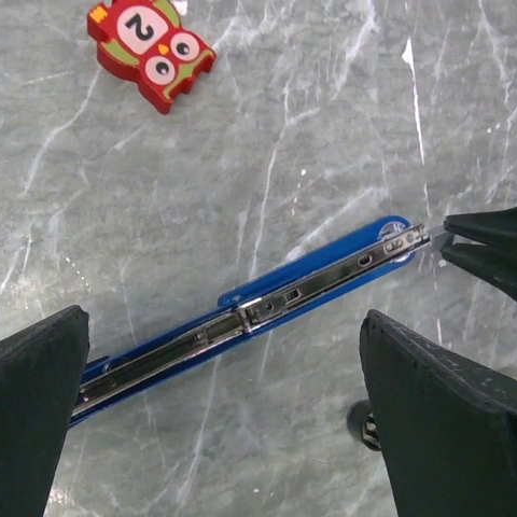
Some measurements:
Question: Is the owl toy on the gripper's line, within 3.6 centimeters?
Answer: no

